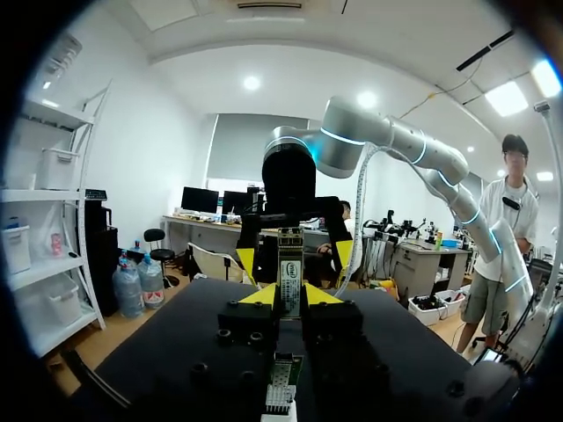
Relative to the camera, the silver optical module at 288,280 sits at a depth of 10.6 centimetres.
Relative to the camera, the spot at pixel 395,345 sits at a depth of 28.5 centimetres.
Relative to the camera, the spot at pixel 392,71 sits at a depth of 123.1 centimetres.
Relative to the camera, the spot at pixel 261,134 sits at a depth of 290.9 centimetres.
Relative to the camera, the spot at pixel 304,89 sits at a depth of 196.3 centimetres.
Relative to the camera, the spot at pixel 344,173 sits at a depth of 36.7 centimetres.
